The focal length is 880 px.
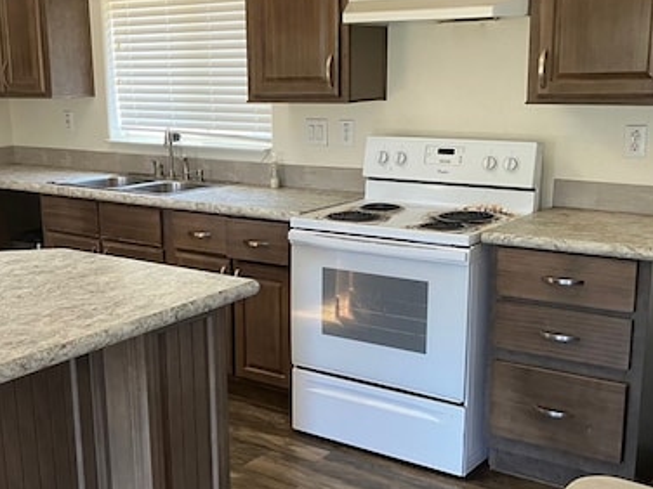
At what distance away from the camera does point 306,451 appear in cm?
334

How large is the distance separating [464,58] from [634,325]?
4.37 feet

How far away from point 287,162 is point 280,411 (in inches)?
47.0

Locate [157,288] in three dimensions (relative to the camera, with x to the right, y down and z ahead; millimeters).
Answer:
(-404, 105, 2078)

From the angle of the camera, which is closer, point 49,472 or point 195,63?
point 49,472

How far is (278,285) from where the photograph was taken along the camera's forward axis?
3599mm

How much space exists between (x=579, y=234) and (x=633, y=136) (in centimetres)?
57

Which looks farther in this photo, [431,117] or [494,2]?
[431,117]

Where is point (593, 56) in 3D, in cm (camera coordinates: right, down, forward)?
(86, -61, 296)

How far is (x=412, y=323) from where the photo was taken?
3108 millimetres

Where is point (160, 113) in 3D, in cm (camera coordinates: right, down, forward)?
(-88, -69, 466)

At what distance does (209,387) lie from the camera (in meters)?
2.21

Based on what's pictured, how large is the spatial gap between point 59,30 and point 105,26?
26cm

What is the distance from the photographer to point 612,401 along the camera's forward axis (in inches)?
113

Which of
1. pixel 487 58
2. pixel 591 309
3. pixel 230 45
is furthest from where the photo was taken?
pixel 230 45

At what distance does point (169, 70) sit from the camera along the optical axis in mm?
4575

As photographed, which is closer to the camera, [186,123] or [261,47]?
[261,47]

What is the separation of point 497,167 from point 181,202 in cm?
132

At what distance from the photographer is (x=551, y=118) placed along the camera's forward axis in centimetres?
343

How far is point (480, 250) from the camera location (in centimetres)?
302

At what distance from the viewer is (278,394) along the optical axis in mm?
3860

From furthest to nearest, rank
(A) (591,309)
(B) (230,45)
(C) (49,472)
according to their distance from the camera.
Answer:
(B) (230,45) > (A) (591,309) > (C) (49,472)

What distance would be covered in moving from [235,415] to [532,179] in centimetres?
153
